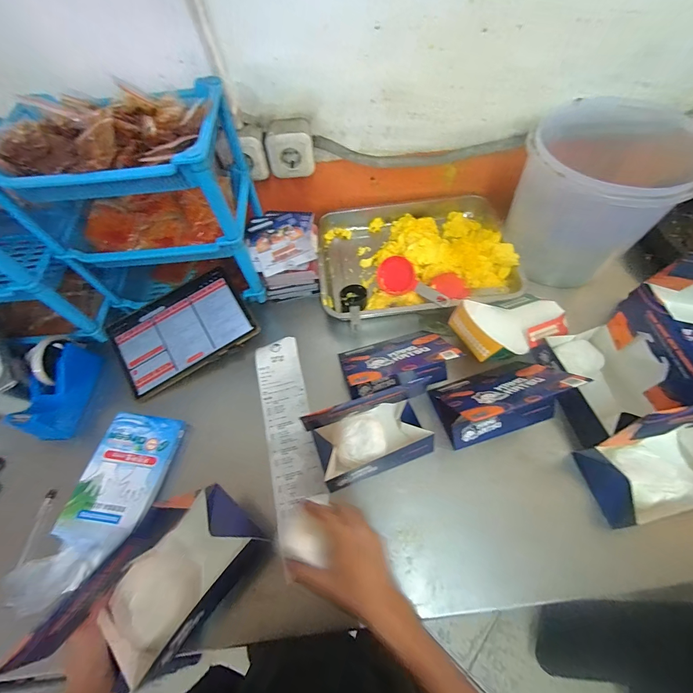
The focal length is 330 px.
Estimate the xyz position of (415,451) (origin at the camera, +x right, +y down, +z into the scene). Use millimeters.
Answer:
(104, 160, 504)

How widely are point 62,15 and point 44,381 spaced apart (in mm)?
583

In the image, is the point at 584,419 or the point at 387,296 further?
the point at 387,296

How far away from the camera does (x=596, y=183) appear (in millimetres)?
500

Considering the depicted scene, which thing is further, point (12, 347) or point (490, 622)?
point (490, 622)

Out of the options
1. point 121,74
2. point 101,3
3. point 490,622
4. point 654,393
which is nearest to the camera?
point 654,393

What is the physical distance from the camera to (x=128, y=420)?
545mm

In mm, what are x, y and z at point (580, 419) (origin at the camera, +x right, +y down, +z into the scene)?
(362, 113, 514)

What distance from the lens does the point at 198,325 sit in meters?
0.632

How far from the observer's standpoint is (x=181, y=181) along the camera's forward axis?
451 mm

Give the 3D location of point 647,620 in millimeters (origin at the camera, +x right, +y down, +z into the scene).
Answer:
(945, 860, 1042)

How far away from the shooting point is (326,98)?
0.577m

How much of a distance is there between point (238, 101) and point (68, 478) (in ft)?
2.342

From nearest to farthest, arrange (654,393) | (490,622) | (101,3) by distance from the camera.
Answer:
(654,393)
(101,3)
(490,622)

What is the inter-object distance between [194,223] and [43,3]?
0.374 metres

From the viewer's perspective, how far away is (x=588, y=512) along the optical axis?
0.480 m

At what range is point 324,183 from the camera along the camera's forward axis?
0.716 m

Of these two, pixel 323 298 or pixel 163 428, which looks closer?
pixel 163 428

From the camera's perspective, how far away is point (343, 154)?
62.7 centimetres

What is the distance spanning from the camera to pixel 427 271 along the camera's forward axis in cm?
66.4

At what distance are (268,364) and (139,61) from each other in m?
0.619

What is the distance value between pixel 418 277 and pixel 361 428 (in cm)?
33.9

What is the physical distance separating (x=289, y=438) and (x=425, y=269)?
0.414 metres
